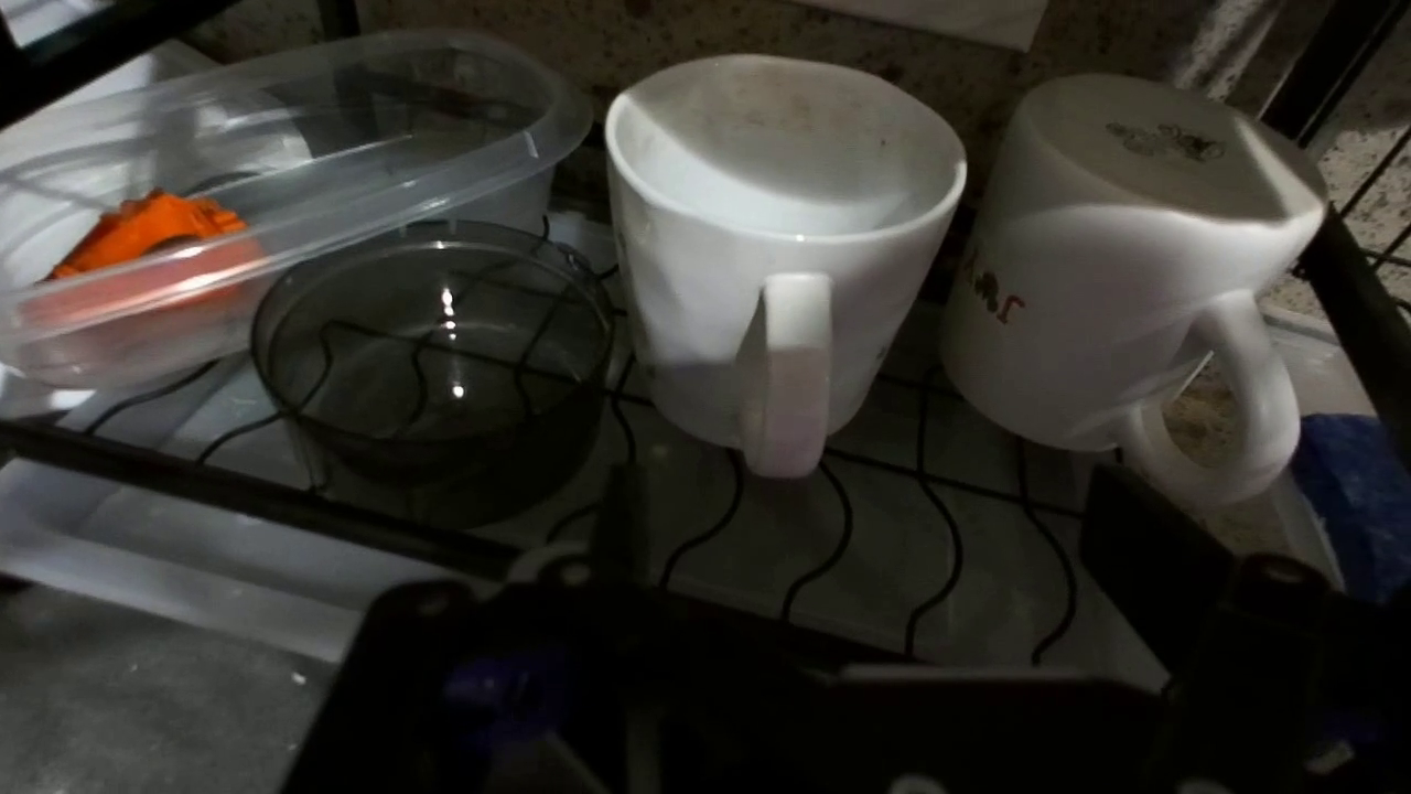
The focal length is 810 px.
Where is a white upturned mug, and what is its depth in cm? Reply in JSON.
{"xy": [1102, 269], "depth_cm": 24.5}
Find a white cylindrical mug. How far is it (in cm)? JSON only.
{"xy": [707, 326], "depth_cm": 22.4}
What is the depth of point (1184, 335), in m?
0.252
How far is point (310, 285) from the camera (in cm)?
26.0
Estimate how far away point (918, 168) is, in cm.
24.7
